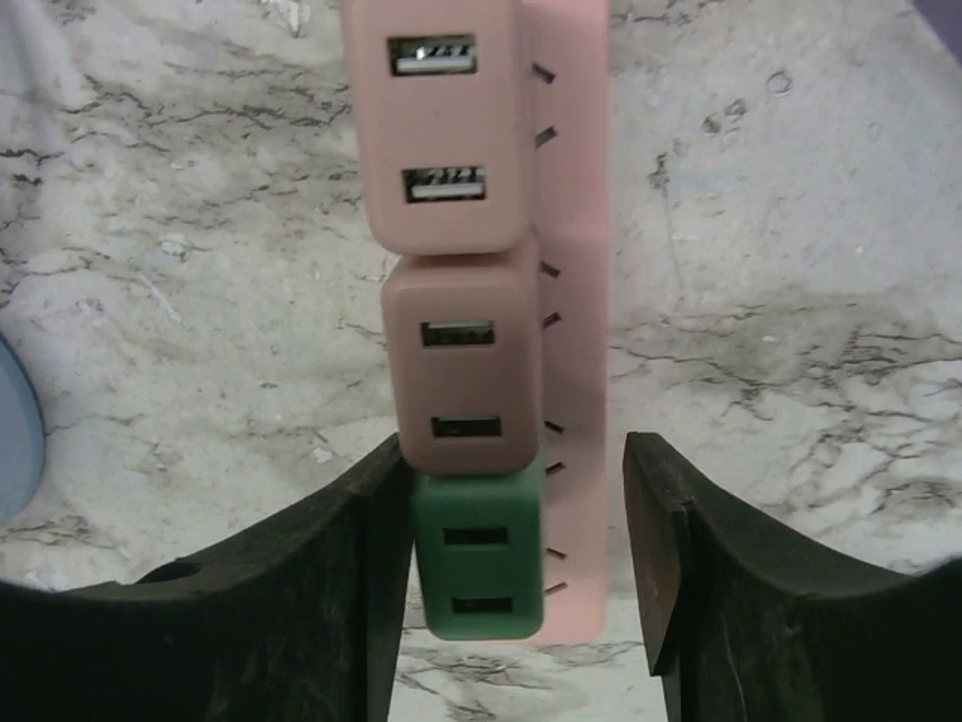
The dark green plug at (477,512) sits 3 cm from the gripper's fingertips.
